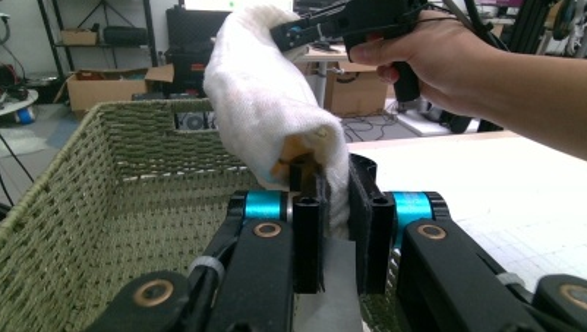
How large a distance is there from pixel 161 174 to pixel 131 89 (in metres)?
2.212

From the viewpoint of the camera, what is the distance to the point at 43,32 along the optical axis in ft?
8.309

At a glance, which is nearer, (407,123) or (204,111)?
(204,111)

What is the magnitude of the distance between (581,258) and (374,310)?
305 millimetres

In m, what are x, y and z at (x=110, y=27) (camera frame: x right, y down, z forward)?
(-1.530, -1.164, 2.662)

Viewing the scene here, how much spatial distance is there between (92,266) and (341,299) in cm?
32.3

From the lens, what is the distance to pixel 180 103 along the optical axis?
430mm

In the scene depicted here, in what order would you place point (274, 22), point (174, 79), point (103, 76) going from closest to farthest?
point (274, 22), point (103, 76), point (174, 79)

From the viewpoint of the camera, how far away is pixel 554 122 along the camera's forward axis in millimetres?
214

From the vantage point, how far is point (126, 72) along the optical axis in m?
2.592

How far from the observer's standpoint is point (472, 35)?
245 millimetres

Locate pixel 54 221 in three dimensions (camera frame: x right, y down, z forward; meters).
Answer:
(-0.186, 0.043, 0.249)

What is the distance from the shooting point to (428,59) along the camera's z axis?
0.836 ft

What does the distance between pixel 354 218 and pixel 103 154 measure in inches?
15.40

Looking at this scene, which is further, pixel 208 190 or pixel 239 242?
pixel 208 190

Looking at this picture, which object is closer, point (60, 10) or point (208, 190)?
point (208, 190)

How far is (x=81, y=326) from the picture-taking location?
26.1 centimetres

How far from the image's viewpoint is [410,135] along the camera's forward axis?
246.9cm

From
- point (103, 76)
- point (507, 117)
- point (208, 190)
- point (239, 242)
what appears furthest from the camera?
point (103, 76)

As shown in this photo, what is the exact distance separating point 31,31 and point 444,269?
3386 mm

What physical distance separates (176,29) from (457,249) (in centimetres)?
319.9

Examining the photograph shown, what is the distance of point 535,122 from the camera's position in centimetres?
22.3

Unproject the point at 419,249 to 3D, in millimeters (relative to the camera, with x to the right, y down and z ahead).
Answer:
(26, 17, 65)
